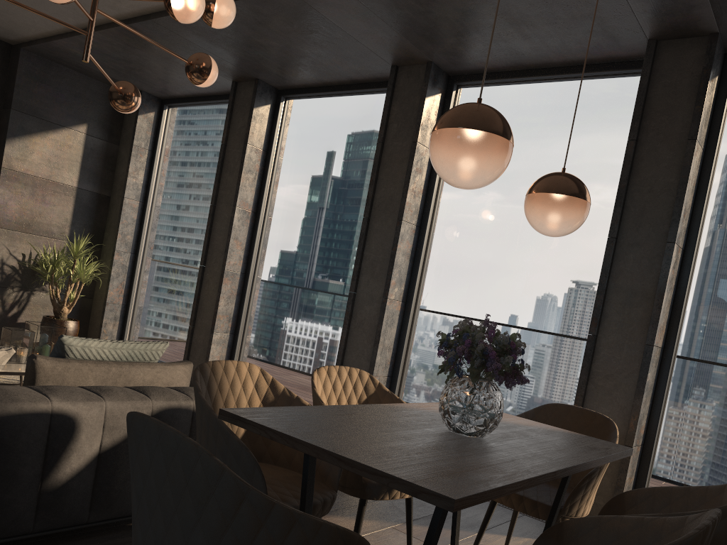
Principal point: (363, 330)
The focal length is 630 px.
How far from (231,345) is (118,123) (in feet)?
10.2

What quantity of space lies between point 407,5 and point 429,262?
1818 millimetres

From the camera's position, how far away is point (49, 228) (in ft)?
22.2

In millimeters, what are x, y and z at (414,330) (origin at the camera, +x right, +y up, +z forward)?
(406, -3, 4944)

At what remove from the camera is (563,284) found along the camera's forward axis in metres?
4.26

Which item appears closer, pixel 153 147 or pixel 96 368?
pixel 96 368

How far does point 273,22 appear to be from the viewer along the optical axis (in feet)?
14.8

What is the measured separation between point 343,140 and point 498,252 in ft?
6.17

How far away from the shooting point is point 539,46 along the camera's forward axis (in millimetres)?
4120

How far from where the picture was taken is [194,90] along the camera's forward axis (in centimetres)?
660

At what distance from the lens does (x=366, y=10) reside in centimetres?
408

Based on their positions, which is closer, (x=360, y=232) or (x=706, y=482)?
(x=706, y=482)

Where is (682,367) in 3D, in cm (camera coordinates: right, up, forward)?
(193, -23, 378)

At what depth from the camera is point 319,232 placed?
5.63 m

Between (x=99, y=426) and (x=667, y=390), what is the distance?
10.5 ft

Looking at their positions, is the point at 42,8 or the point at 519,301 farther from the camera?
the point at 42,8

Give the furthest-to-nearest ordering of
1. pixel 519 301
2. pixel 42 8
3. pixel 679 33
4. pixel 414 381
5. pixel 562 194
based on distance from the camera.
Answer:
pixel 42 8, pixel 414 381, pixel 519 301, pixel 679 33, pixel 562 194

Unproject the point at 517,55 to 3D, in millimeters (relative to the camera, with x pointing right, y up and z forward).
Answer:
(1064, 1890, 4318)

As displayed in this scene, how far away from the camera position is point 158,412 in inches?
104

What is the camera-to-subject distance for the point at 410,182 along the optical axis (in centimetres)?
474

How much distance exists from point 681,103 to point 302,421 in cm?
317

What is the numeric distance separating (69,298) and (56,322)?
31cm

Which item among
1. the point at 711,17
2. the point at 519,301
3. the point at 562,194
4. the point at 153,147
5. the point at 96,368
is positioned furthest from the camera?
the point at 153,147
